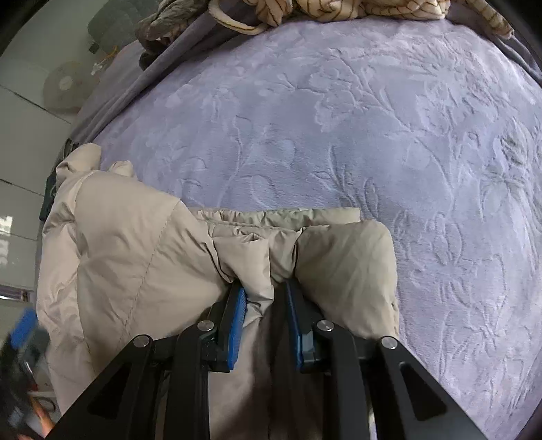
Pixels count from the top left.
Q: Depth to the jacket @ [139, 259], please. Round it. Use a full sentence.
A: The distance from the camera to the jacket @ [139, 259] is 4 in.
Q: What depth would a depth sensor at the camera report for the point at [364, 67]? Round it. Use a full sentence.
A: The distance between the lens and the point at [364, 67] is 6 in.
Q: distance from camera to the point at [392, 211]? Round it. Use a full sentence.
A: The point at [392, 211] has a depth from the camera of 5 in.
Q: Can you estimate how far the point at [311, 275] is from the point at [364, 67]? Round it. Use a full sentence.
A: In the real scene, the point at [364, 67] and the point at [311, 275] are separated by 8 in, point to point.
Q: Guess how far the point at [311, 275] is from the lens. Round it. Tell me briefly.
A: The point at [311, 275] sits 4 in from the camera.
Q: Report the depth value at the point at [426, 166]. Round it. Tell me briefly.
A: The depth of the point at [426, 166] is 4 in.
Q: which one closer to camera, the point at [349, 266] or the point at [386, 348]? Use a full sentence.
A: From the camera's viewpoint, the closer of the point at [349, 266] and the point at [386, 348] is the point at [386, 348].
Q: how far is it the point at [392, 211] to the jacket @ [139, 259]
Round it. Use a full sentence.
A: The segment joining the point at [392, 211] and the jacket @ [139, 259] has a length of 6 in.
